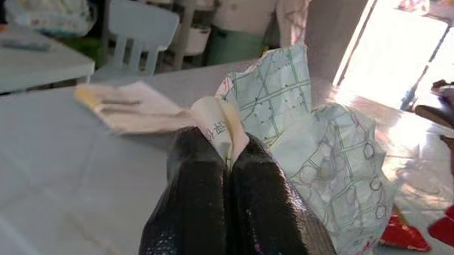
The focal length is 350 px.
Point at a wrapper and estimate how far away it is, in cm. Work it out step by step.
Pixel: (304, 143)
Opposite edges: (259, 60), (384, 227)
Span in pixels = √((384 - 259)² + (227 - 60)²) = 209 px
Physical span ≈ 8.5 cm
Depth = focal length · physical span / span in pixels = 350 · 8.5 / 209 = 14.2 cm
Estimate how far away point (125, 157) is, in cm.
30.1
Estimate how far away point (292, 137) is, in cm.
13.1
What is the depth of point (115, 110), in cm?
35.9
